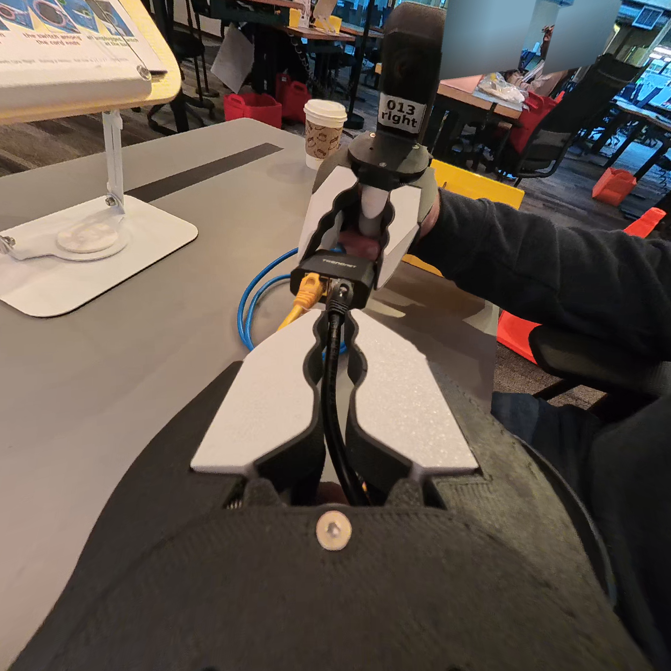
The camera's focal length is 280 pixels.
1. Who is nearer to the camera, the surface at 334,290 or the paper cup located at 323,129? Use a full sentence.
Between the surface at 334,290 and the paper cup located at 323,129, the one more in the foreground is the surface at 334,290.
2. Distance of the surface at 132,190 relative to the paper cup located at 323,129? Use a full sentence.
The 3D distance between the paper cup located at 323,129 and the surface at 132,190 comes to 0.381 meters.
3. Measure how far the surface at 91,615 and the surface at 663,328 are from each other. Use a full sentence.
Measured in 3D, the distance from the surface at 91,615 to the surface at 663,328 is 0.453 meters.
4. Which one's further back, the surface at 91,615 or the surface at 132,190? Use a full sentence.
Between the surface at 91,615 and the surface at 132,190, the one lying at greater depth is the surface at 132,190.
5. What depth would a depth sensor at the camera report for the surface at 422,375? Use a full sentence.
From the viewpoint of this photo, the surface at 422,375 is 0.088 meters away.
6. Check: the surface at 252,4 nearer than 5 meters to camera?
Yes.
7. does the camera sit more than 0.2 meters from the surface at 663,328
Yes.
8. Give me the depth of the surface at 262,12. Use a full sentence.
The surface at 262,12 has a depth from the camera of 2.034 meters.
